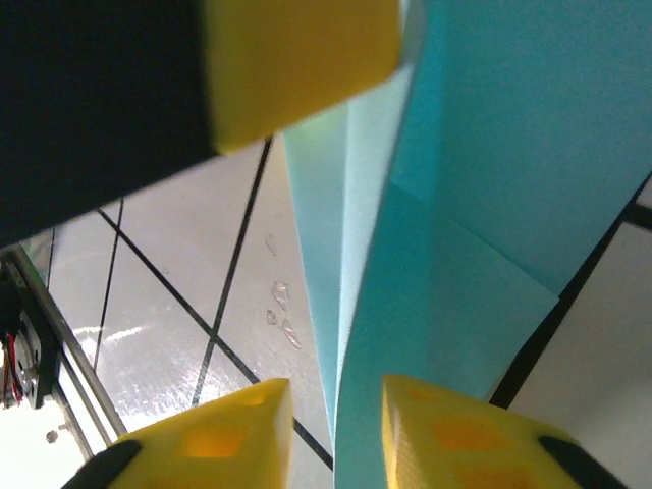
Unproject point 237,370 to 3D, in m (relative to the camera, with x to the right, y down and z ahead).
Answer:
(-0.034, 0.047, 0.155)

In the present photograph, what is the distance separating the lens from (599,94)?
76 mm

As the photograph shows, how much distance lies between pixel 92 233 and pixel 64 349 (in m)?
0.106

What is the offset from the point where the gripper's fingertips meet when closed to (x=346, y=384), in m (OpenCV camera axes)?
(0.004, 0.006, 0.026)

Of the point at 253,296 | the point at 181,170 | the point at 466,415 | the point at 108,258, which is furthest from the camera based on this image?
the point at 108,258

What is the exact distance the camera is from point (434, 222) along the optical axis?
100mm

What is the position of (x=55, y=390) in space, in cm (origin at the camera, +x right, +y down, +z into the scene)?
(-20.9, 11.0, 30.8)

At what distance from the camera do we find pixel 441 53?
9.6 centimetres

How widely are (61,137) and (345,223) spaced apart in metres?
0.082

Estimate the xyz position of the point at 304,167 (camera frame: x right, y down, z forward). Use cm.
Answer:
(-0.7, -2.6, 12.8)

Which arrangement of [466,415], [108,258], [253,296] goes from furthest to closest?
[108,258] → [253,296] → [466,415]

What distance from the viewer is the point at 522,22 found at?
0.085 m

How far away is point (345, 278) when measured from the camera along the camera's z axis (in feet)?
0.390

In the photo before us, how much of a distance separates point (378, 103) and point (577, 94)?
0.047 meters

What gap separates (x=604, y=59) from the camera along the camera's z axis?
0.076 m

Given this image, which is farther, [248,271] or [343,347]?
[248,271]

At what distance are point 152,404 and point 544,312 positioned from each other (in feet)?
0.628

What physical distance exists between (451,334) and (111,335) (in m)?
0.208

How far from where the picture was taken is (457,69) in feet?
0.308

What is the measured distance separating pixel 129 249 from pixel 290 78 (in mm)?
191

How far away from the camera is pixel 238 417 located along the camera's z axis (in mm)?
72

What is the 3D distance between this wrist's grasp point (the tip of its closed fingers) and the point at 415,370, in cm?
2.5

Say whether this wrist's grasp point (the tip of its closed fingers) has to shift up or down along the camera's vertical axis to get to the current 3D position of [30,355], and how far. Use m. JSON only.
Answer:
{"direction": "down", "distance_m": 0.050}

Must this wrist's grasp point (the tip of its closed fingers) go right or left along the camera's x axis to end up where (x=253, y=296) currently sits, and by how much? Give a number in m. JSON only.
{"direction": "left", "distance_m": 0.029}

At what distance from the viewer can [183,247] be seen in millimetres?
177

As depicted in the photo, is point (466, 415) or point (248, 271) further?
point (248, 271)

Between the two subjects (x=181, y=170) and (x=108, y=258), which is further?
(x=108, y=258)
